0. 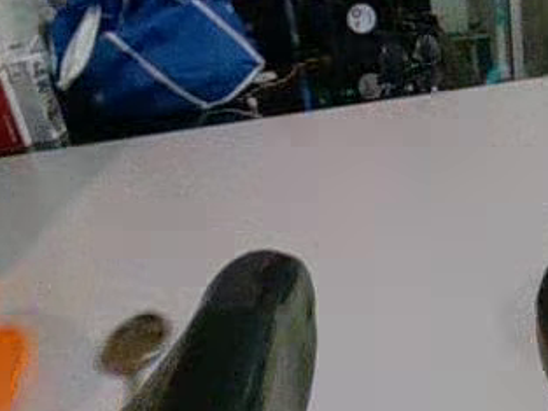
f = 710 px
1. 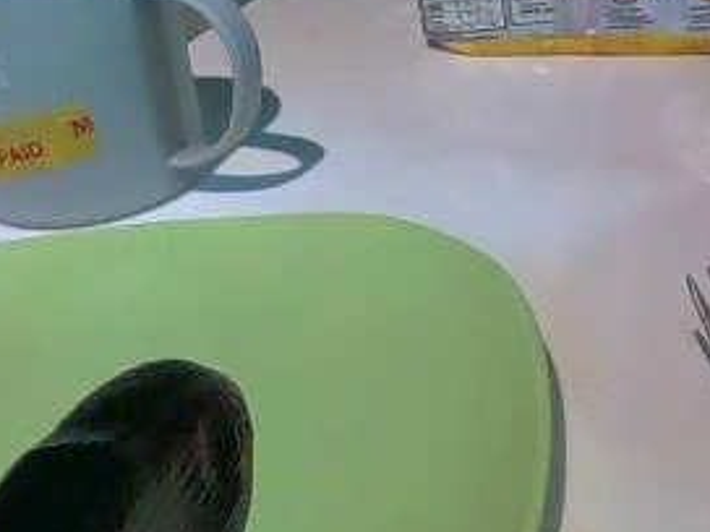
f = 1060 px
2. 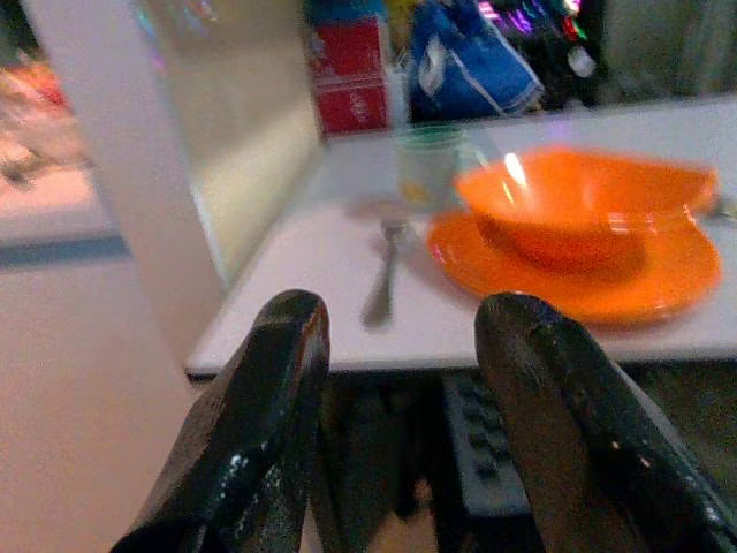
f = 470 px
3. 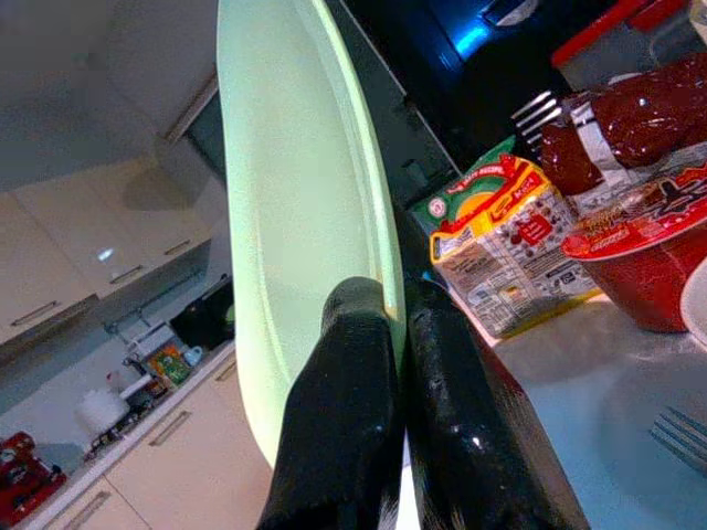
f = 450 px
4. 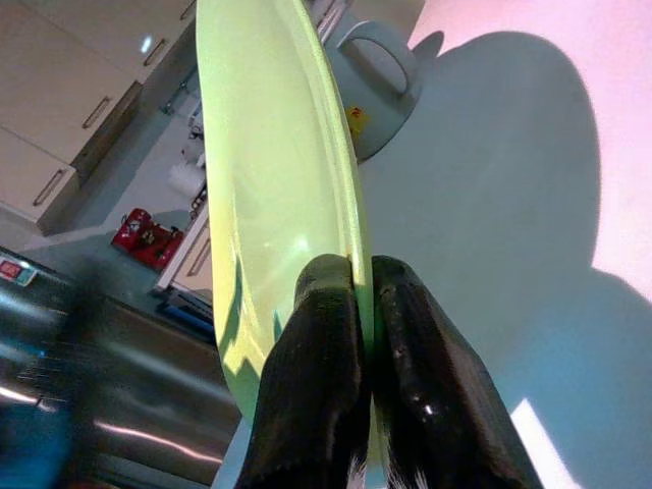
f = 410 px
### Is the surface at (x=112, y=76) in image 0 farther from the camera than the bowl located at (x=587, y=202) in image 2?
yes

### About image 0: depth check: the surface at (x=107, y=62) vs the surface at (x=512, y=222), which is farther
the surface at (x=107, y=62)

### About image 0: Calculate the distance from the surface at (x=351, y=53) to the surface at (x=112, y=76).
around 14.7 inches

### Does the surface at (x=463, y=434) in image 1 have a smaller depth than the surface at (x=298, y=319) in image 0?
no

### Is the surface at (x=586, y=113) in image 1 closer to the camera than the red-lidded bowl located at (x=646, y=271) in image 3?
no

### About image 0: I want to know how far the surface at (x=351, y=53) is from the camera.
around 44.2 inches

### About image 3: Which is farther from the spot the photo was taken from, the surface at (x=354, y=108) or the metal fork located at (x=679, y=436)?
the metal fork located at (x=679, y=436)

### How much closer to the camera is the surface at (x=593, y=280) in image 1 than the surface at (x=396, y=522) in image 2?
26.5 inches

